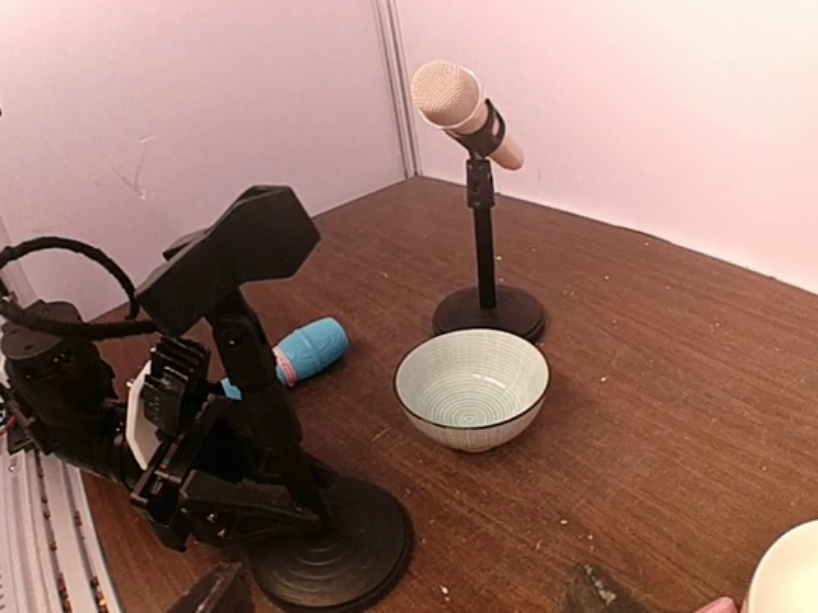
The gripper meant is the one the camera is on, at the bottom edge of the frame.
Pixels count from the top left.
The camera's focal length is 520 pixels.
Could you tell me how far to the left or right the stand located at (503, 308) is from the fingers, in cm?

Roughly 10.3 cm to the right.

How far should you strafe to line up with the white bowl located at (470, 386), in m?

It's 0.056 m to the right.

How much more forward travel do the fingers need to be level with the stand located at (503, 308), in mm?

Still 394 mm.

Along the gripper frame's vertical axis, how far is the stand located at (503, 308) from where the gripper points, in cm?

You'd move 10.5 cm down.

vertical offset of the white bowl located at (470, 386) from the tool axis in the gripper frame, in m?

Move the gripper 0.122 m down.

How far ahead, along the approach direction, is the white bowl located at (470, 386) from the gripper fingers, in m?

Roughly 0.278 m ahead of the tips.

